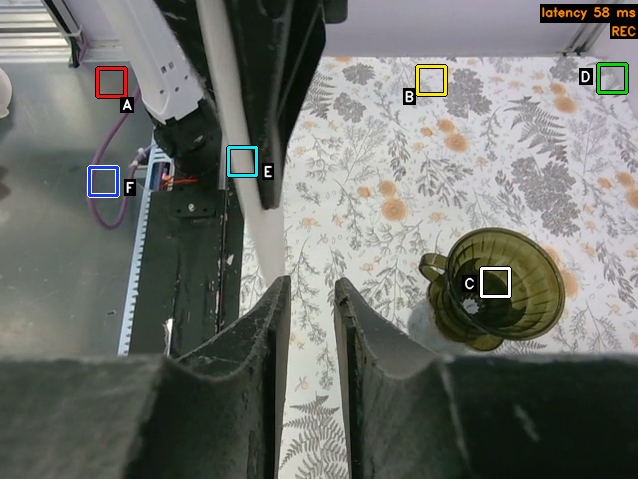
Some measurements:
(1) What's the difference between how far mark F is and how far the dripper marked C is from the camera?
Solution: 8.8 in
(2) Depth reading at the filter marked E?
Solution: 5.6 in
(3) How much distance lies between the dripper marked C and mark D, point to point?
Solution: 25.1 in
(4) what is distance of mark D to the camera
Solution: 29.5 in
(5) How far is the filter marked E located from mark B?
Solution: 27.6 in
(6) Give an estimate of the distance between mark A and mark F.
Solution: 8.7 in
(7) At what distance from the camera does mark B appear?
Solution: 29.1 in
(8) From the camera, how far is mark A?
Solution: 28.2 in
